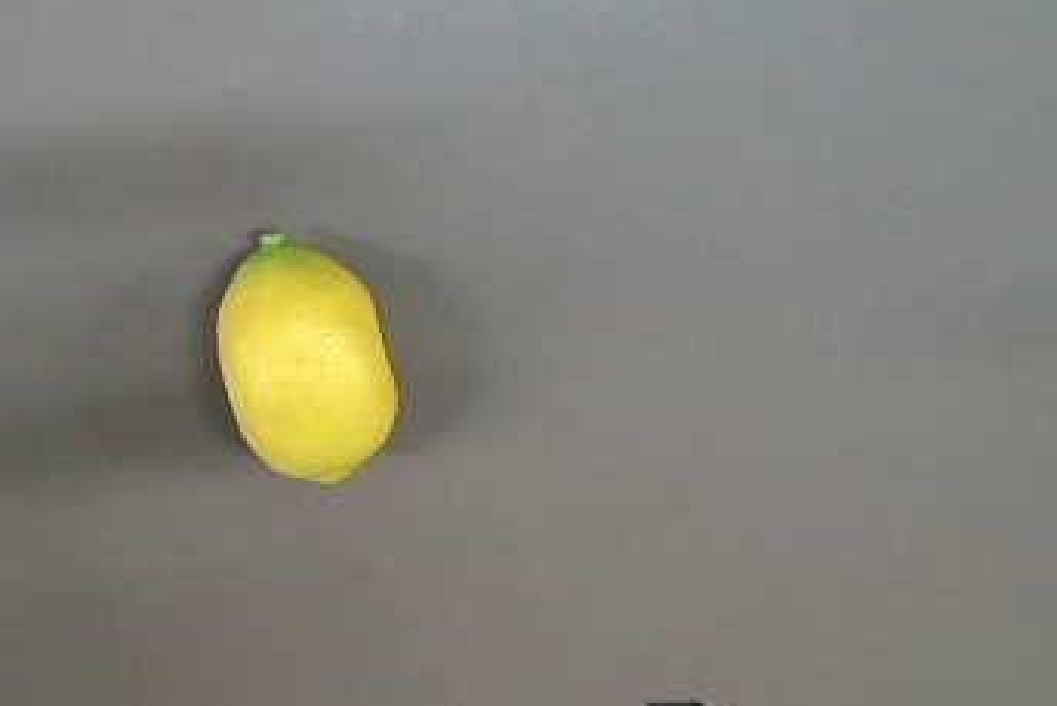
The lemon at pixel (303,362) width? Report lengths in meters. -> 0.058 meters.
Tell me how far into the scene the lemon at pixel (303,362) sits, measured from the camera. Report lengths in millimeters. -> 414 millimeters.
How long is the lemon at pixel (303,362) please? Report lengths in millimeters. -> 92 millimeters.
